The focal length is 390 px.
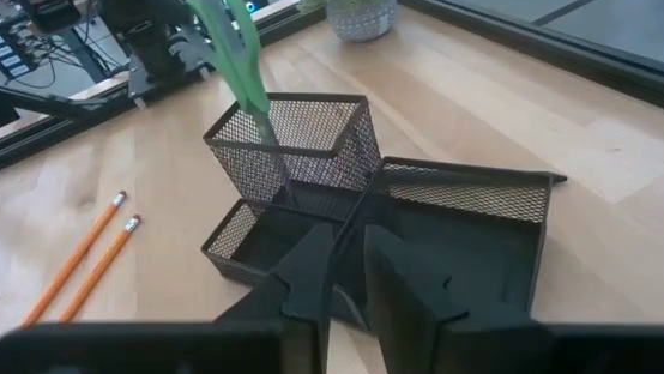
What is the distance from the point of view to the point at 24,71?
1613mm

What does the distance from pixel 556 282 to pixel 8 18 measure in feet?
6.780

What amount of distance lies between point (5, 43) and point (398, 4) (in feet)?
5.805

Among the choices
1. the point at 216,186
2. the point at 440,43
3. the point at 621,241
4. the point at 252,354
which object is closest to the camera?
the point at 252,354

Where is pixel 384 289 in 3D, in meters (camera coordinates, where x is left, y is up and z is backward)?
(-0.011, -0.022, -0.085)

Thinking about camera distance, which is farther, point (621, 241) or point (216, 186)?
point (216, 186)

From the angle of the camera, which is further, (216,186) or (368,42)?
(368,42)

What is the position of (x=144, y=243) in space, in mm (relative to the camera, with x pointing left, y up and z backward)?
(180, -54, -361)

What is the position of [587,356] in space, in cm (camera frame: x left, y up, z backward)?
(-2.3, -1.5, -3.6)

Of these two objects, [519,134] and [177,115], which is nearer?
[519,134]

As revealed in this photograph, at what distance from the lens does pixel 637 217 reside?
0.815 feet

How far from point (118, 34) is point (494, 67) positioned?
497mm

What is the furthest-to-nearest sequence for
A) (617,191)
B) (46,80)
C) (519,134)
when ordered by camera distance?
(46,80) > (519,134) > (617,191)

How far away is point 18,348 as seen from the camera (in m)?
0.033

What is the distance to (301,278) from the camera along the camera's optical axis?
0.072m

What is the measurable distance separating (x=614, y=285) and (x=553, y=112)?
169 millimetres

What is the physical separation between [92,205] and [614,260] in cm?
48.9

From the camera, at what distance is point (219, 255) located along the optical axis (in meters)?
0.294

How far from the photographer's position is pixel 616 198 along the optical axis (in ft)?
0.859

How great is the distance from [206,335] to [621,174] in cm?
32.1

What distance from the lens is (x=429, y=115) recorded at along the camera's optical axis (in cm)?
38.2

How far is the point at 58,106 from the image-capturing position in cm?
57.2

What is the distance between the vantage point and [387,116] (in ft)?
1.312
